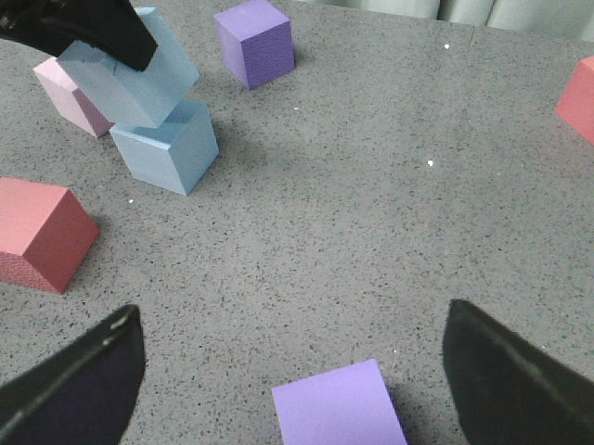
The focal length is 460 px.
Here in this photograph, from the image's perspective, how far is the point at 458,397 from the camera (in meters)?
0.109

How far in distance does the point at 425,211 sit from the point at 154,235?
0.764 ft

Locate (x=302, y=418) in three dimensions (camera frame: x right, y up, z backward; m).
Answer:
(0.004, -0.109, -0.243)

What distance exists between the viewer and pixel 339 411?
0.244 metres

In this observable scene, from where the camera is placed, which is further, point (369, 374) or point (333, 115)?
point (333, 115)

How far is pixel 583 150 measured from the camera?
0.422 m

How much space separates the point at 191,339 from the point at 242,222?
108 millimetres

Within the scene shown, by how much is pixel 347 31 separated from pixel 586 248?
35.4 cm

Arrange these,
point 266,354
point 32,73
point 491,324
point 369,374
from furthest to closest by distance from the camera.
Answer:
1. point 32,73
2. point 266,354
3. point 369,374
4. point 491,324

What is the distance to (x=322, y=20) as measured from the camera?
0.573 meters

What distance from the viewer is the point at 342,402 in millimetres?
246

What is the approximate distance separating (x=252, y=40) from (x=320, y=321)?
28.7 centimetres

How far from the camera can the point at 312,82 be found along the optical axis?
0.504 meters

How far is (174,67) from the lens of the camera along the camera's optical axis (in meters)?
0.341

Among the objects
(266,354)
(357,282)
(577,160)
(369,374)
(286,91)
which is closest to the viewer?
(369,374)

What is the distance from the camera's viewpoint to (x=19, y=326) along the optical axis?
35.0cm

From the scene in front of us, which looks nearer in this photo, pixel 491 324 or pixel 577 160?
pixel 491 324

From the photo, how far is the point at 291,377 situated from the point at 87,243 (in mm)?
203

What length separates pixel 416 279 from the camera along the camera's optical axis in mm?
354

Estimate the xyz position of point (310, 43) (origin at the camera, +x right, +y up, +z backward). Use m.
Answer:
(0.019, 0.201, -0.546)

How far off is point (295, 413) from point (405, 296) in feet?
0.455

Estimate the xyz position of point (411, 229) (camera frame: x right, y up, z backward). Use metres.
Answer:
(0.098, -0.015, -0.382)

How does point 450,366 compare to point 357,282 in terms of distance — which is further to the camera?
point 357,282
